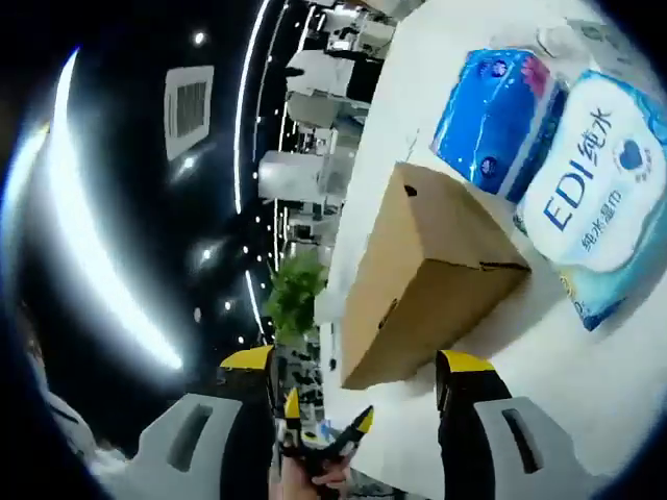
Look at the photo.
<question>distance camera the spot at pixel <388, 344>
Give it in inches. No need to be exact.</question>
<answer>approx. 7in</answer>
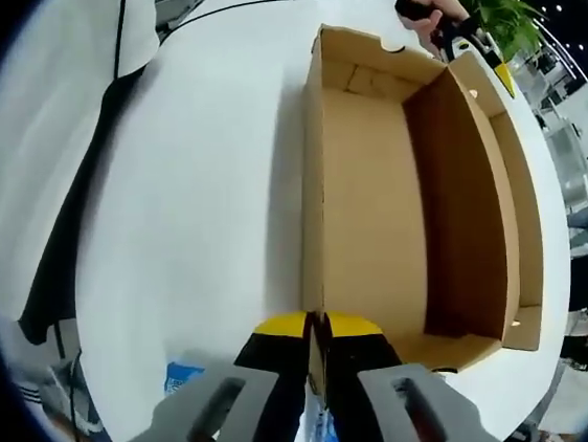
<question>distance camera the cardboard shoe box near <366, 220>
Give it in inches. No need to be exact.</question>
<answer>approx. 8in</answer>
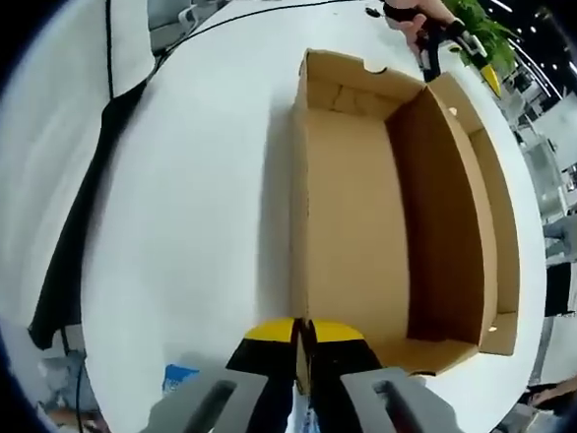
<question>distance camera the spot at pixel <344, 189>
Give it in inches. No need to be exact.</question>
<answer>approx. 8in</answer>
